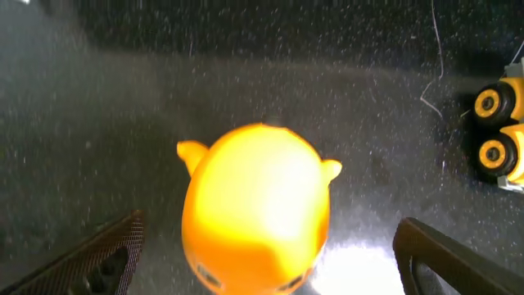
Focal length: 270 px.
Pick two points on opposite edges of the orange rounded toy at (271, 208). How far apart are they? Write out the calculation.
True size ~ 5.2 cm
Edge pixels: (183, 208), (329, 208)
Apparent size = 329 - 183 = 146 px
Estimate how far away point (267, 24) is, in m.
0.242
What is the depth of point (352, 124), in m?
0.227
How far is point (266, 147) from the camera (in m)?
0.092
